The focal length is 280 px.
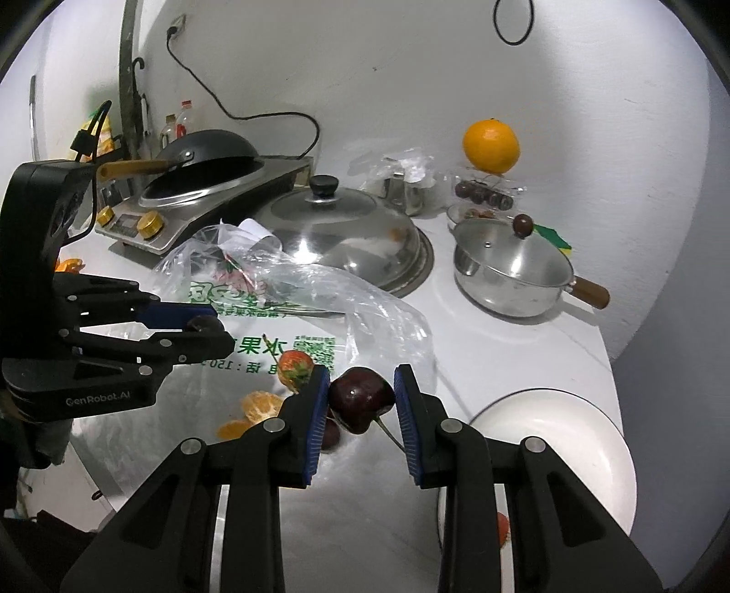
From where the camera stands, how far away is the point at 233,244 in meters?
0.28

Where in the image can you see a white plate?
[548,438]

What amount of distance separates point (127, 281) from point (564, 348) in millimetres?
432

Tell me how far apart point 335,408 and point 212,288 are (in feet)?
0.83

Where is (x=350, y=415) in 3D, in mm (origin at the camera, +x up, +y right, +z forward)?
(-48, -4, 108)

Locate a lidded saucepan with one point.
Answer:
(511, 269)

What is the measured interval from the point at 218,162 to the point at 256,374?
18.01 inches

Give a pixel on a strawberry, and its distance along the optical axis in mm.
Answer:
[295, 365], 212 mm

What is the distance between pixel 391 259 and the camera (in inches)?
13.71

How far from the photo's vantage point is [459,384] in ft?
0.77

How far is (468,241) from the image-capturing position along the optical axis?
32.5 cm

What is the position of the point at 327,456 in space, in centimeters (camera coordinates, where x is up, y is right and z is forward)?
(-11.0, -2.3, 17.4)

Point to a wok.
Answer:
[205,160]

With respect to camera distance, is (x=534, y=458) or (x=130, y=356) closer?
(x=534, y=458)

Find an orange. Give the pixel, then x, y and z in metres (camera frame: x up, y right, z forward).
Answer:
[491, 144], at (0.228, 0.192, 0.337)

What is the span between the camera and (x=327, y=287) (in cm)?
24.0

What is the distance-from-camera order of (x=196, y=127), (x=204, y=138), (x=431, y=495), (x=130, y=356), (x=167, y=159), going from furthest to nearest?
(x=196, y=127), (x=204, y=138), (x=167, y=159), (x=431, y=495), (x=130, y=356)

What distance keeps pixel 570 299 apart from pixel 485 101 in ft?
1.31

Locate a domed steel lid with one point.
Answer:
(347, 233)

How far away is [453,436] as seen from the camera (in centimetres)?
7.2

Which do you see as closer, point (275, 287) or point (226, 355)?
point (226, 355)

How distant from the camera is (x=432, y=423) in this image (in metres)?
0.08

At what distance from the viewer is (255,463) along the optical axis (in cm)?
6.1
